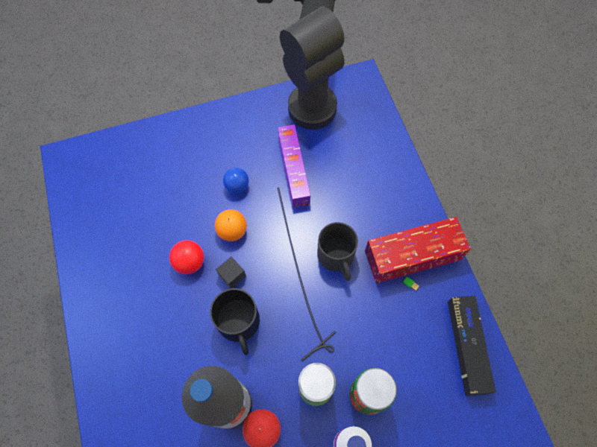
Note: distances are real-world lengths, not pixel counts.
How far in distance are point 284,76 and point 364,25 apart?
46.4 cm

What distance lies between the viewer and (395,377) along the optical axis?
103.4 cm

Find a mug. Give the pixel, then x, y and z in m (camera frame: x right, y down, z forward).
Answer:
(337, 246), at (0.086, 0.051, 1.138)

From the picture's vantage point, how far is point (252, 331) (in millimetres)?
1037

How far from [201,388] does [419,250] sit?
538 millimetres

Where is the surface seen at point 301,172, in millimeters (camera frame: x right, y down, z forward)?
(6, -114, 1162)

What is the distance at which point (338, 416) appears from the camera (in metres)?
1.006

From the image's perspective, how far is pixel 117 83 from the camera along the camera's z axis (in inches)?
89.93

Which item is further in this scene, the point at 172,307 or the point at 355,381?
the point at 172,307

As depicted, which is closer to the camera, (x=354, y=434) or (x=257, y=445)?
(x=354, y=434)

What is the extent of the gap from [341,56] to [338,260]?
0.430 meters

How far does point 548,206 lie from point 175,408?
164.4cm

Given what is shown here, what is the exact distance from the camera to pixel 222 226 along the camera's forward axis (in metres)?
1.100

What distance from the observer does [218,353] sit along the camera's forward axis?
1.055m

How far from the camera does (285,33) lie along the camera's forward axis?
1032mm

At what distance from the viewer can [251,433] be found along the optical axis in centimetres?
93.8

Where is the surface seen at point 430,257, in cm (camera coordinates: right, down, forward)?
(26.8, 6.9, 105.8)

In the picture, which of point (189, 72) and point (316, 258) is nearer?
point (316, 258)
